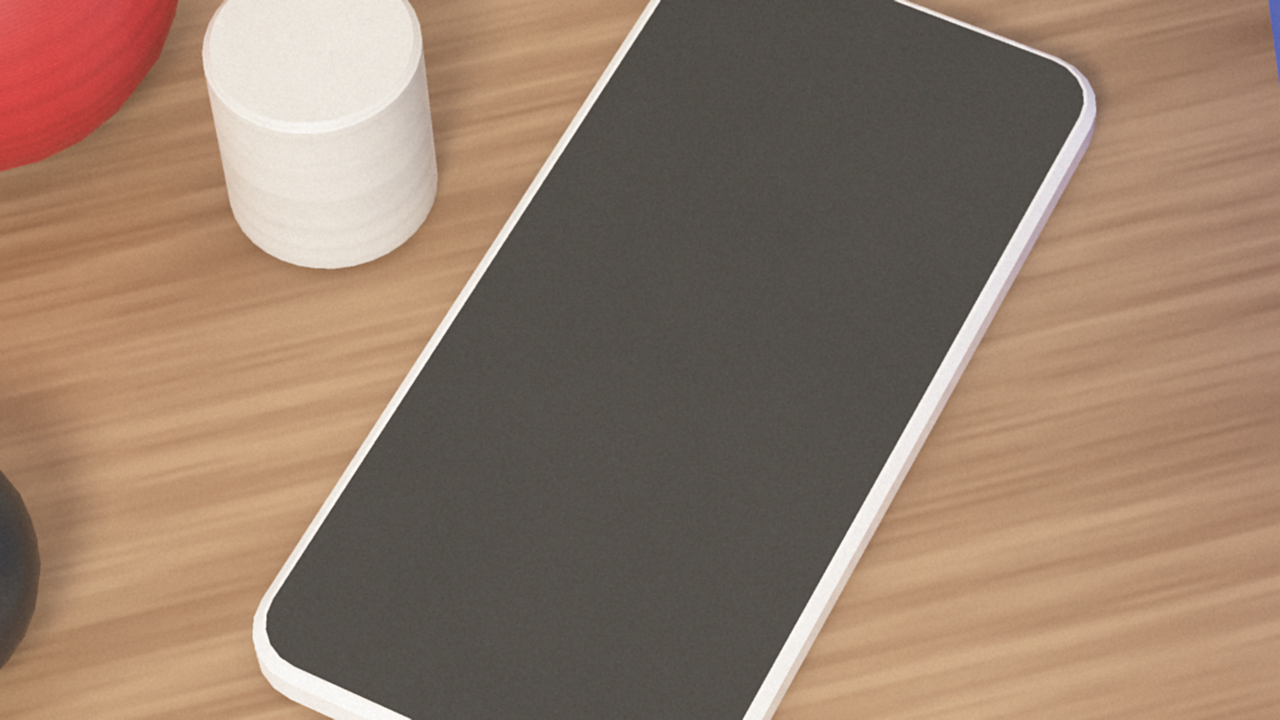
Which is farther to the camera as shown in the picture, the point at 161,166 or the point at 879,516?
the point at 161,166

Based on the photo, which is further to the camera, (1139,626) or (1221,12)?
(1221,12)

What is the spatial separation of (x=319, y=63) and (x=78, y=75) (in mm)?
37

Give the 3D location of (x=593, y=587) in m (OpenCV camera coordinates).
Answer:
(-0.007, 0.033, 0.555)

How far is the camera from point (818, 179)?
0.595 m

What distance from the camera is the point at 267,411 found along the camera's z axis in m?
0.583

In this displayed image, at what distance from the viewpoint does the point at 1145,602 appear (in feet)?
1.839

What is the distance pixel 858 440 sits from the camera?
1.863 ft

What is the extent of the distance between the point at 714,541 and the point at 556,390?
36mm

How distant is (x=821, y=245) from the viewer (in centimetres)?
58.8

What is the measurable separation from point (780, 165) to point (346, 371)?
2.98 inches

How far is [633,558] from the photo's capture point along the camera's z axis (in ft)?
1.829

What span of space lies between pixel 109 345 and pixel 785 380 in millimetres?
106

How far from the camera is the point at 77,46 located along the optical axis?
57.2cm

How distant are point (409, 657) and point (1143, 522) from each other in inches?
4.43

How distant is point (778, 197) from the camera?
0.593 m

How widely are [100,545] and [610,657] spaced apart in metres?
0.082

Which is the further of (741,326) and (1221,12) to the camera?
(1221,12)

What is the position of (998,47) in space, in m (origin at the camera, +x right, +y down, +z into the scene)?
(0.058, -0.050, 0.609)

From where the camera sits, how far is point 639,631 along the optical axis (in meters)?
0.550

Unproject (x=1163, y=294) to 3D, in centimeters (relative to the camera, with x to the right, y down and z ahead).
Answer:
(8.2, -1.0, 59.1)
